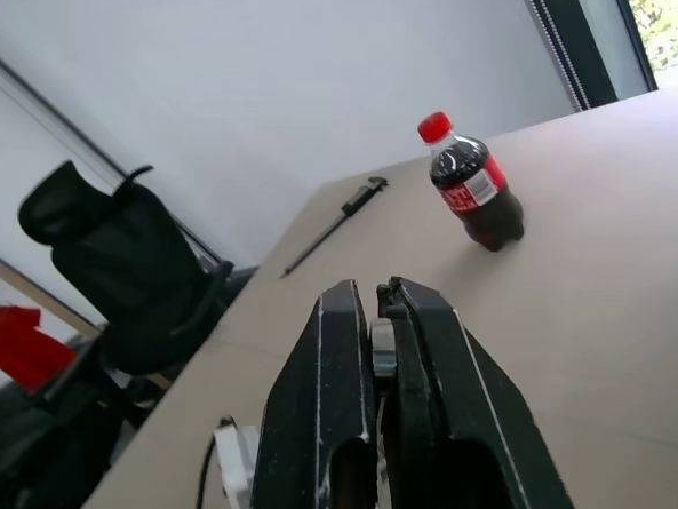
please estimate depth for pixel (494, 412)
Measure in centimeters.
6.1 cm

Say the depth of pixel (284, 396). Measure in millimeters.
64 mm

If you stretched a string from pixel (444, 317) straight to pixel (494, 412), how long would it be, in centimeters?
1.9 cm

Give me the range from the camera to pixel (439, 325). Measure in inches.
2.9 in

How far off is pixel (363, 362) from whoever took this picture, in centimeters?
6.8 cm

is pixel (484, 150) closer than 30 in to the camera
Yes

